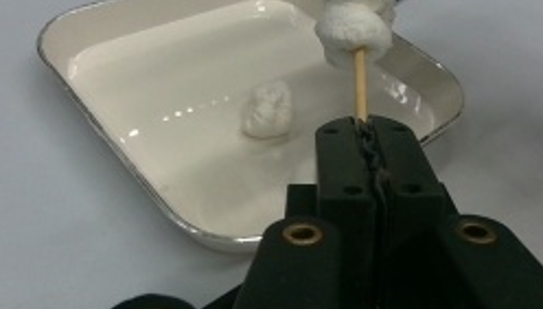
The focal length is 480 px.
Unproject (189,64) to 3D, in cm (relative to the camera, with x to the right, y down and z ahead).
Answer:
(-3.9, -4.4, 23.5)

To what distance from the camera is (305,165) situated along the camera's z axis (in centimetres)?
19.6

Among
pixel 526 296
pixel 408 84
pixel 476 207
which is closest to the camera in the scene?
pixel 526 296

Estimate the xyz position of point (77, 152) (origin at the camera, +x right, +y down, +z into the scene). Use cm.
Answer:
(-7.5, -0.1, 19.3)

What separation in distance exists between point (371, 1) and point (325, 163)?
0.08 meters

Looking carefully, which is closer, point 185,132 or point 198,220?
point 198,220

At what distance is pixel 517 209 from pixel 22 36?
0.24 meters

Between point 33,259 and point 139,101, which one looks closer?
point 33,259

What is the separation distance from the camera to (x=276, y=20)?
10.60 inches

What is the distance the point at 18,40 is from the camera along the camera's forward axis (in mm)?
236

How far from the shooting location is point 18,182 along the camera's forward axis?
18.1 centimetres

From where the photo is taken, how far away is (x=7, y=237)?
0.544ft

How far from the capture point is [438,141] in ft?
0.71

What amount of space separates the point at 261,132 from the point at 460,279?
0.481 ft

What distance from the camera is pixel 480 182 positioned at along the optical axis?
0.664ft

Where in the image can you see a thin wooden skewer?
(357, 88)

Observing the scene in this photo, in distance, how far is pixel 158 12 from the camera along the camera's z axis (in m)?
0.25

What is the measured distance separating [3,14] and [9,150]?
97mm

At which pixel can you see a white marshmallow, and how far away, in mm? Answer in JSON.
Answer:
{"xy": [355, 9], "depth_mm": 144}
